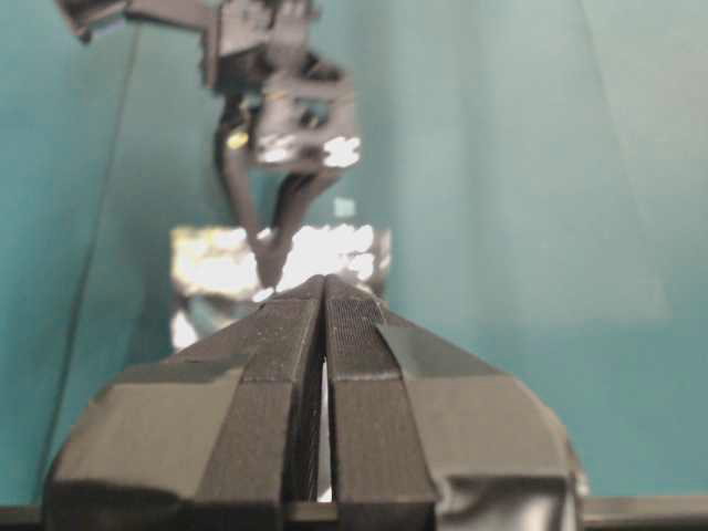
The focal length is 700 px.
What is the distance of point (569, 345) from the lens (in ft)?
1.26

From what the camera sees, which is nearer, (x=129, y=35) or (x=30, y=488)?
(x=30, y=488)

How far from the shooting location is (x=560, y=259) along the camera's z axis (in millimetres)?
415

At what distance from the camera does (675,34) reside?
0.53m

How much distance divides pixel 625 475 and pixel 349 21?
35.7 cm

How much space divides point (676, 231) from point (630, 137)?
7.7 cm

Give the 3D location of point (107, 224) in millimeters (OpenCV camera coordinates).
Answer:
(-135, -19, 410)

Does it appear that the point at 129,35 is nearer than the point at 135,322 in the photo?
No

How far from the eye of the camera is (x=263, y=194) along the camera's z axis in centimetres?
42.5

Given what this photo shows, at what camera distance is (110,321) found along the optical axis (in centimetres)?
37.5

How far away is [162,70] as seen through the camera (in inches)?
18.94

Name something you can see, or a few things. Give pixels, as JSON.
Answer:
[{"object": "bag", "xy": [319, 250]}]

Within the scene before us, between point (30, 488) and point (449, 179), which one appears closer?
point (30, 488)

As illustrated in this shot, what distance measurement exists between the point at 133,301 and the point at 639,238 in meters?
0.30

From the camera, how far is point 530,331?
38.9 centimetres

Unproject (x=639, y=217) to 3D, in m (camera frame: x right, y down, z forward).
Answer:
(0.187, -0.024, 0.435)

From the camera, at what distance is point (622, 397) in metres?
0.37

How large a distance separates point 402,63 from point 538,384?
0.813 ft
